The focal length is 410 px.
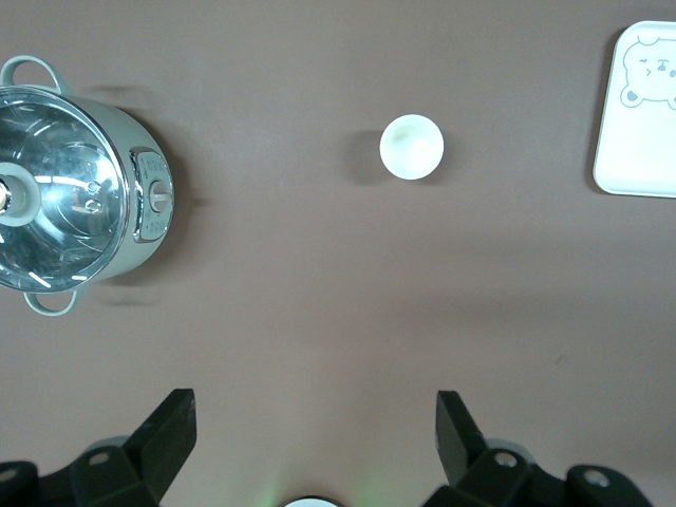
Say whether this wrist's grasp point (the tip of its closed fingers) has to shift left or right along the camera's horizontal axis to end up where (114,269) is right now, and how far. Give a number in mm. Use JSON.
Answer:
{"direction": "left", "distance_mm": 279}

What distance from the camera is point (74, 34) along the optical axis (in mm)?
573

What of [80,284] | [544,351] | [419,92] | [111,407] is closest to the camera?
[80,284]

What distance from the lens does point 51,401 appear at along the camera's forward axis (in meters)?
0.68

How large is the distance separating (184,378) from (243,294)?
0.576 ft

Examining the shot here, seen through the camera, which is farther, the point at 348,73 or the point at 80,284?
the point at 348,73

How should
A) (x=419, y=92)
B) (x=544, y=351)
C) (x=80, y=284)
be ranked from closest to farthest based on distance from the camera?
(x=80, y=284) → (x=419, y=92) → (x=544, y=351)

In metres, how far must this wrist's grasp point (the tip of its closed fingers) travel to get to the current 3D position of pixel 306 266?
0.46

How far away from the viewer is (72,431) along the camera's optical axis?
0.68 meters

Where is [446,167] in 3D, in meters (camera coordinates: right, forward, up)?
(0.149, 0.580, 0.128)

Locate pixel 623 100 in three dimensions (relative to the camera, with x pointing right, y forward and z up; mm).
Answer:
(381, 547, 212)

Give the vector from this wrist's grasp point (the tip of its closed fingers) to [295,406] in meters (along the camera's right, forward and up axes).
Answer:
(-0.063, 0.490, -0.175)

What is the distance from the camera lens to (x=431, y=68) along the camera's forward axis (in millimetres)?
558

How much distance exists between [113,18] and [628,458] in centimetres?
101.2

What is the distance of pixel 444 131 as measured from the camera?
22.50 inches

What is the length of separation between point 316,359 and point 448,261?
0.826 feet

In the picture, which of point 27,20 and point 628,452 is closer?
point 27,20

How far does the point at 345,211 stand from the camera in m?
0.60

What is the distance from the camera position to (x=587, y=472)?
0.323ft

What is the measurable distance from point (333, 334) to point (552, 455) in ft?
1.32

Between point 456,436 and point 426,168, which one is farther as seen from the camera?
point 426,168

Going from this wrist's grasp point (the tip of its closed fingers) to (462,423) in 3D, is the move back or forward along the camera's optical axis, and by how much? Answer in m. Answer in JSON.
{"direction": "back", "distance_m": 0.039}

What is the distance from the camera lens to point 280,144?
585 millimetres

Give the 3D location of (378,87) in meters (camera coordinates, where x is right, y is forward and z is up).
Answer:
(0.052, 0.565, 0.237)

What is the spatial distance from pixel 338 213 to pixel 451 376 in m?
0.30

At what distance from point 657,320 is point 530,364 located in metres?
0.19

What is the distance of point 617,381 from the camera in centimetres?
61.9
